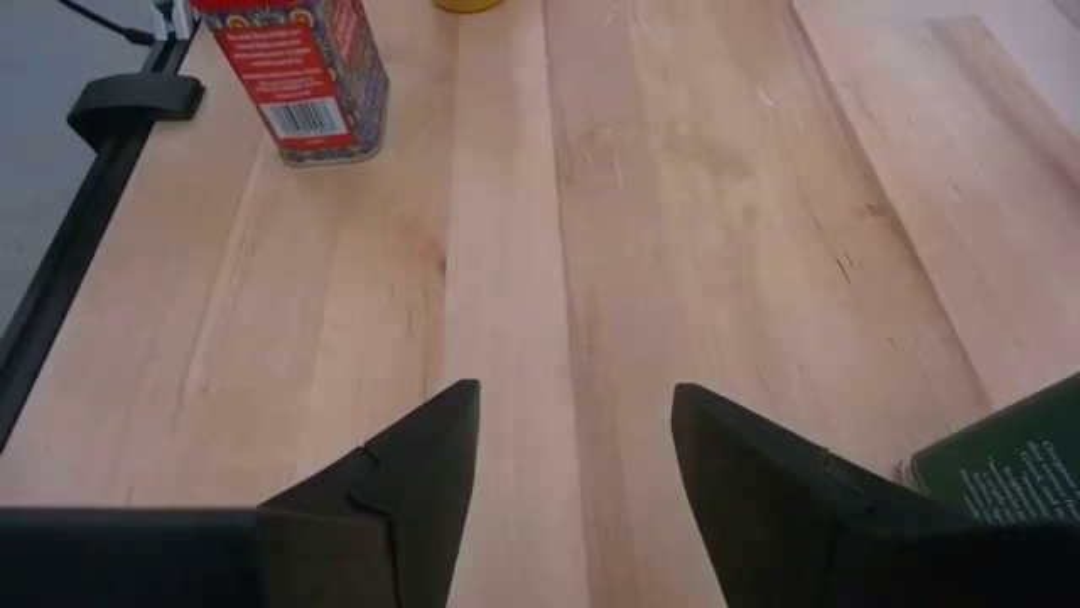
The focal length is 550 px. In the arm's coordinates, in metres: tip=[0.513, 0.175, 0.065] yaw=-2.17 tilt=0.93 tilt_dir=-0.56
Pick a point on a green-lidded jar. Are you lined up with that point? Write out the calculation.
Green-lidded jar: at (999, 470)
Where the gripper would land if lowered straight down: (583, 491)
Offset right in the image ≈ 0.098 m
Offset up in the image ≈ -0.007 m (as if seen from straight overhead; perspective puts the point's pixel above the landing spot)
Image right, in the arm's axes = (cos(yaw), sin(yaw)) = (cos(-2.17), sin(-2.17)) = (-0.564, -0.826)
Image up, in the arm's axes = (-sin(yaw), cos(yaw)) = (0.826, -0.564)
Move = offset right × image right + offset up × image up = 0.098 × (-0.564, -0.826) + (-0.007) × (0.826, -0.564) = (-0.061, -0.077) m
Target = tip + move = (0.513, 0.175) + (-0.061, -0.077) = (0.452, 0.098) m
Distance to move = √((-0.061)² + (-0.077)²) = 0.098 m
Lined up (within 0.02 m)? 0.098 ≥ 0.02, so no
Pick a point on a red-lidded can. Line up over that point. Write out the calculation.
Red-lidded can: at (297, 43)
Where the gripper would land if lowered straight down: (583, 491)
Offset right in the image ≈ -0.099 m
Offset up in the image ≈ 0.145 m
Image right, in the arm's axes = (cos(yaw), sin(yaw)) = (cos(-2.17), sin(-2.17)) = (-0.564, -0.826)
Image up, in the arm's axes = (-sin(yaw), cos(yaw)) = (0.826, -0.564)
Move = offset right × image right + offset up × image up = -0.099 × (-0.564, -0.826) + 0.145 × (0.826, -0.564) = (0.176, 0.000) m
Target = tip + move = (0.513, 0.175) + (0.176, 0.000) = (0.689, 0.175) m
Distance to move = √(0.176² + 0.000²) = 0.176 m
Lined up before the move (within 0.02 m)? 0.176 ≥ 0.02, so no
